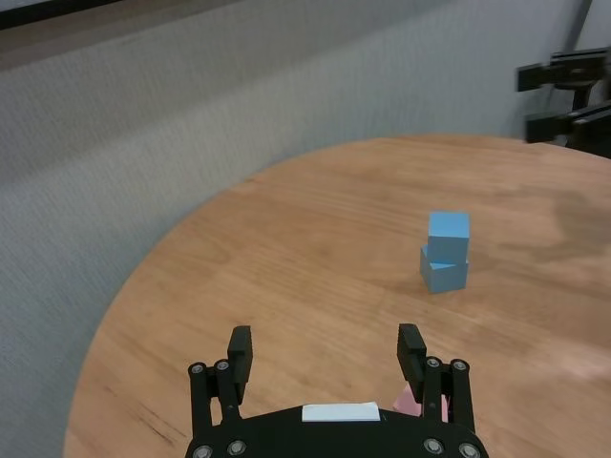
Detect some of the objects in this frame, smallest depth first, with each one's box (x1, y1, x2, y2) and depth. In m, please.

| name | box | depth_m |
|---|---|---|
| pink block | [393, 385, 448, 423] | 0.223 |
| blue cube | [428, 212, 470, 264] | 0.287 |
| blue cube | [420, 245, 469, 293] | 0.309 |

